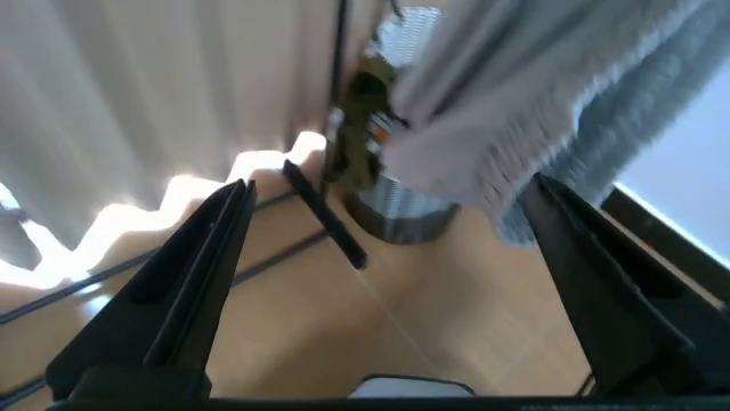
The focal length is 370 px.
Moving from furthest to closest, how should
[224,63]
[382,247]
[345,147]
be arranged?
[382,247] > [224,63] > [345,147]

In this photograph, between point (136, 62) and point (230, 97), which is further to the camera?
point (230, 97)

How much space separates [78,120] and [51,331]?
426mm

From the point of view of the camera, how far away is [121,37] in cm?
63.0

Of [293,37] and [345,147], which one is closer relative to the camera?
[345,147]

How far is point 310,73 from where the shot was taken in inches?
36.64

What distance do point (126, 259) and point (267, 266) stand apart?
1.037 ft

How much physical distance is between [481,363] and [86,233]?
938mm

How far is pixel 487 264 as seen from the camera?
1007mm

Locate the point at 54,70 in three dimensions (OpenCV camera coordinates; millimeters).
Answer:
(-494, -213, 595)

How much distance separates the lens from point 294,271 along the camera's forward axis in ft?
2.960

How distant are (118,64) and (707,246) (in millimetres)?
1495

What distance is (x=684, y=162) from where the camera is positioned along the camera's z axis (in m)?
0.979

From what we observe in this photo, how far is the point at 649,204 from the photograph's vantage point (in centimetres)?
108.8

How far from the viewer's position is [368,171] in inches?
24.91

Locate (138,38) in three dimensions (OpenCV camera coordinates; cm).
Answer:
(-38.8, -28.7, 64.5)

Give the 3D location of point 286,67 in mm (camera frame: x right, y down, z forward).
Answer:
(-175, -316, 871)

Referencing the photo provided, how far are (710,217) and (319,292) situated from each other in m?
1.057

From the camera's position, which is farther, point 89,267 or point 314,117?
point 314,117

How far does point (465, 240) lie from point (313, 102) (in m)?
0.565

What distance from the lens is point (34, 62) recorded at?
1.892 ft

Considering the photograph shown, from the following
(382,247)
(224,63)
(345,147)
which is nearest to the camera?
(345,147)

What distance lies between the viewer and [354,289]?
35.38 inches
